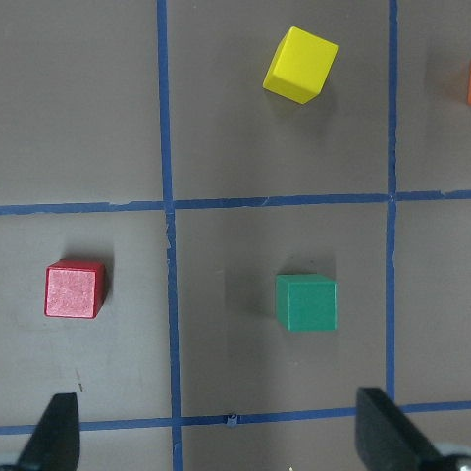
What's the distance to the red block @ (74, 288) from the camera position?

About 44.0 centimetres from the camera.

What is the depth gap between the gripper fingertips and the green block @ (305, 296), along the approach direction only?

Roughly 28.5 centimetres.

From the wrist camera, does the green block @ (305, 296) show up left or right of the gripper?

Right, that's it.

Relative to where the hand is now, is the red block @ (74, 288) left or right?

Left, no doubt.

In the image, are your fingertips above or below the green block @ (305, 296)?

In the image, the fingertips are below the green block @ (305, 296).

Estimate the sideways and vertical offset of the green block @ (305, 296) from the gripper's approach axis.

Shift 11.3 centimetres to the right and 3.2 centimetres down.

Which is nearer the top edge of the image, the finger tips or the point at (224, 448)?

The finger tips are closer to the top edge than the point at (224, 448).

